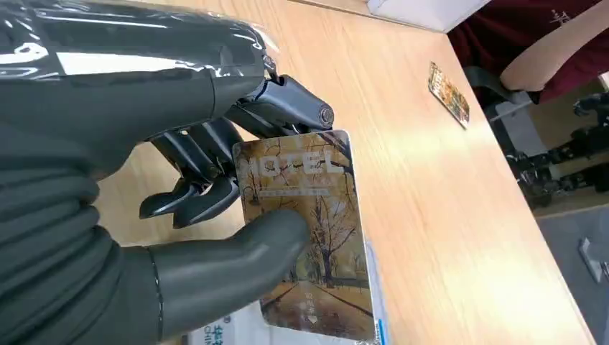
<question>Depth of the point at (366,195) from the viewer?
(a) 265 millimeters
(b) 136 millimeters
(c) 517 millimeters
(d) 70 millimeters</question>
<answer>(a)</answer>
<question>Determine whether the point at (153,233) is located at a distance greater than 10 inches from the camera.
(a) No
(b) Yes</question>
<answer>(a)</answer>
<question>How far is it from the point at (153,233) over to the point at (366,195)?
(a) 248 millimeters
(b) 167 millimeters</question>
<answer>(b)</answer>
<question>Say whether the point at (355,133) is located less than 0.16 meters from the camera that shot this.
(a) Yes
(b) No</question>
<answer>(b)</answer>
